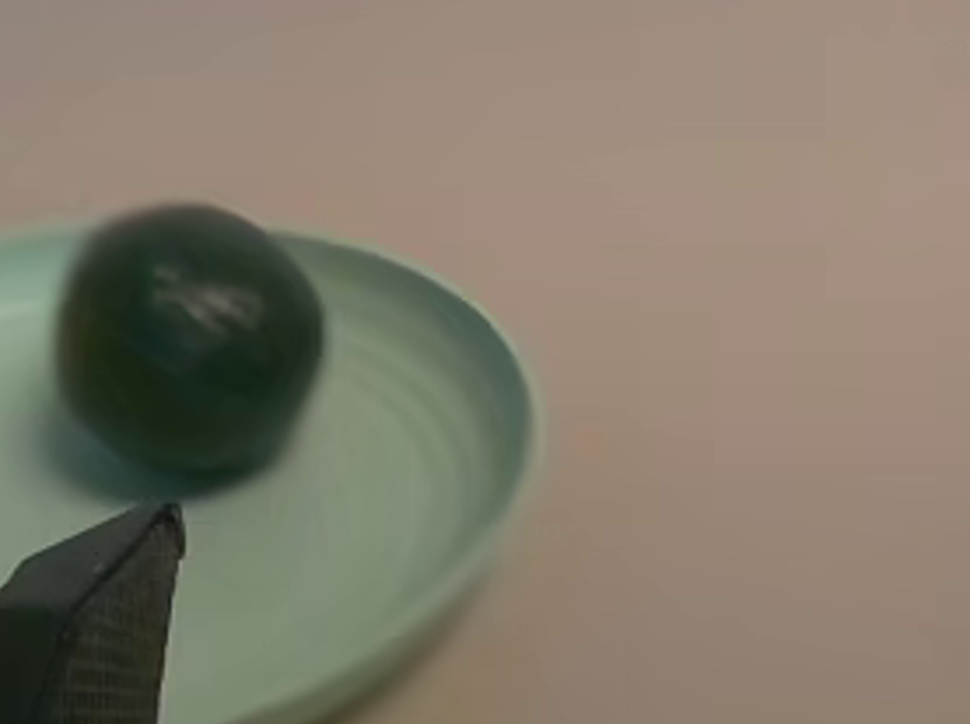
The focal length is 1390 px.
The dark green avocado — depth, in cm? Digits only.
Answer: 26.1
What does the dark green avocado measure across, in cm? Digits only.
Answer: 5.1
